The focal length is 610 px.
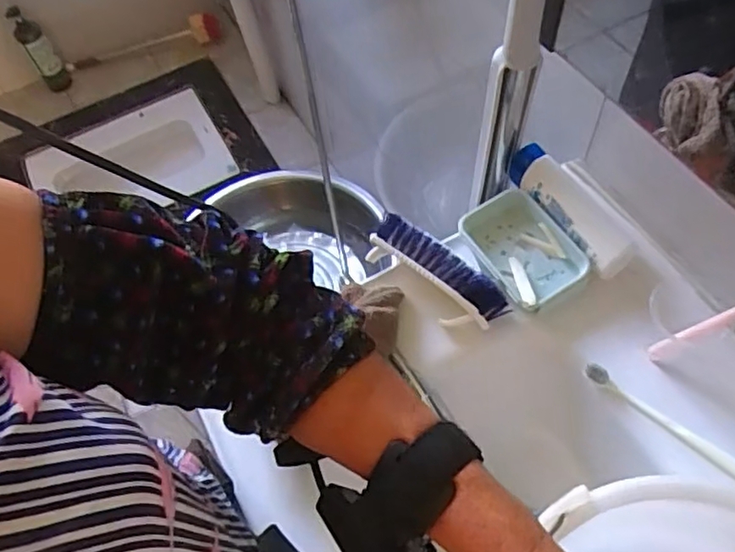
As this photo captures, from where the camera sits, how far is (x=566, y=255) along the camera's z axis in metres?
0.628

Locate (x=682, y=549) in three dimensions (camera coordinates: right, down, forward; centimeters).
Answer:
(24.3, 21.1, 47.2)

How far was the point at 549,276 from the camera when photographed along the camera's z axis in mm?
628

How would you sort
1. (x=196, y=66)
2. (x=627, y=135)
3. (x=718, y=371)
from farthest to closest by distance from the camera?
(x=196, y=66) → (x=627, y=135) → (x=718, y=371)

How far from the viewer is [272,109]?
6.107 ft

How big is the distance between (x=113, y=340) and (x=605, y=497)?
1.123 feet

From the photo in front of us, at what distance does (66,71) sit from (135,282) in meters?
1.979

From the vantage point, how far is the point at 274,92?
6.241 ft

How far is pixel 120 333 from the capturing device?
0.839 ft

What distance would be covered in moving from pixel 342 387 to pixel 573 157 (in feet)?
1.586

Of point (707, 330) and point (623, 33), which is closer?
point (707, 330)

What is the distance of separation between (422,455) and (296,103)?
171.9 cm

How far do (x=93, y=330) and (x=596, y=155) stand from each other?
0.574 meters

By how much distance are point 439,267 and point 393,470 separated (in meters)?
0.324

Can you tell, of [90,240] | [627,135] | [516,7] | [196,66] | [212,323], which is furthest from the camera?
[196,66]

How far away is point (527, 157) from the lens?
0.653 meters

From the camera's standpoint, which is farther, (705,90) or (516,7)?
(705,90)

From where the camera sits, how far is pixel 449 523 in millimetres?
270

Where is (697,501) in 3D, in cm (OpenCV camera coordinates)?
(23.1, 15.8, 42.9)

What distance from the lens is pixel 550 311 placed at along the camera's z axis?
614mm

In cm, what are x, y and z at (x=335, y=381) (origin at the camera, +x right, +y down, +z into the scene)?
(-1.6, 5.2, 29.9)

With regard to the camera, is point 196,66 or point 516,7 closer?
point 516,7

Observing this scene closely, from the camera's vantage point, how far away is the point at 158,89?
1916mm
